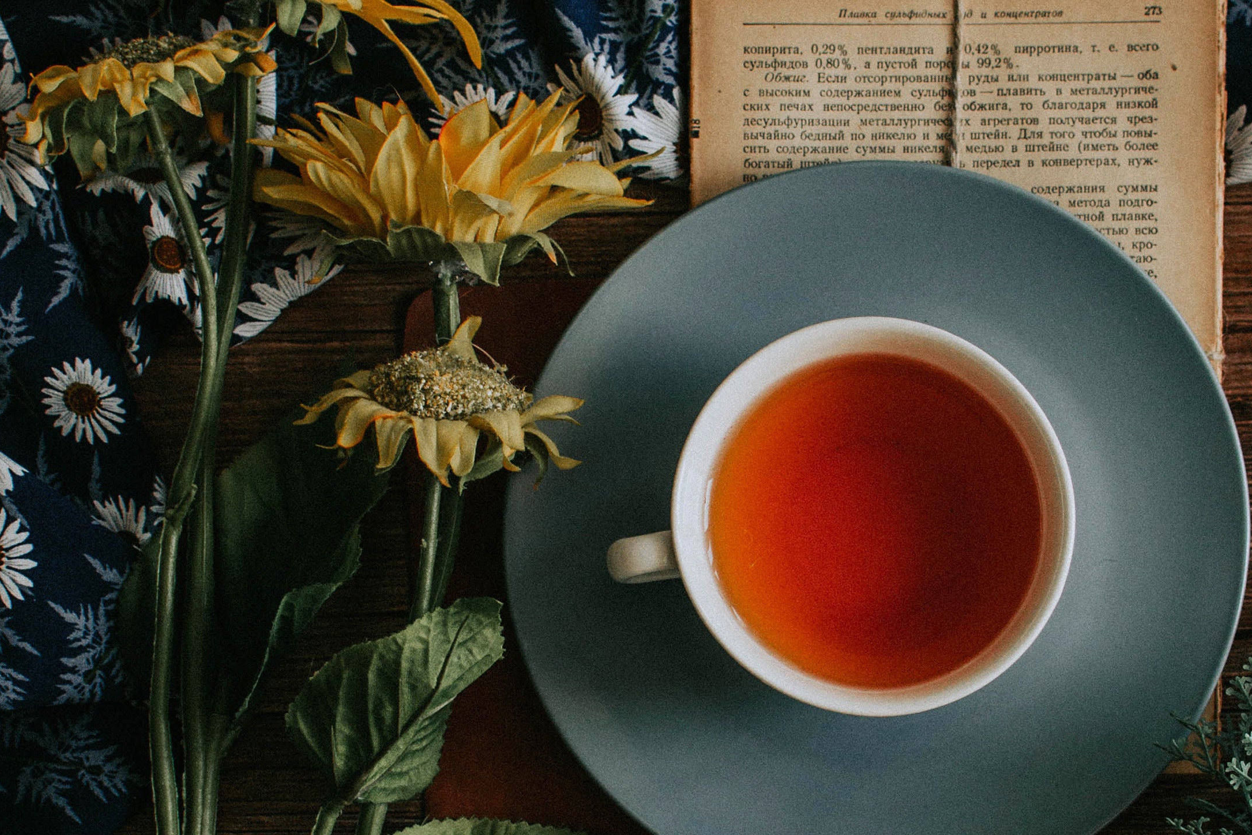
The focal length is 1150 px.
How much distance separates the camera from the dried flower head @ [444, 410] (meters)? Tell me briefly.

The dried flower head @ [444, 410] has a depth from the camera of 0.234 m.

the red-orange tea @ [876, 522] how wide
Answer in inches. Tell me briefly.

A gripper closing on the red-orange tea @ [876, 522] needs an opening of about 3.2 in.

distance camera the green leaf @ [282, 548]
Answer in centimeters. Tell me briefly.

The distance between the lens and the green leaf @ [282, 548] is 29.0 cm.

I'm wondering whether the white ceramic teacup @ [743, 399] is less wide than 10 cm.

yes

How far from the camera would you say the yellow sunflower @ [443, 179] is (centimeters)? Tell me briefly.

The z-distance from the camera to the yellow sunflower @ [443, 179] is 24.1 cm.

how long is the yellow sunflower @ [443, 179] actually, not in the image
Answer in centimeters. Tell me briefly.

The physical length of the yellow sunflower @ [443, 179] comes to roughly 8.5 cm.

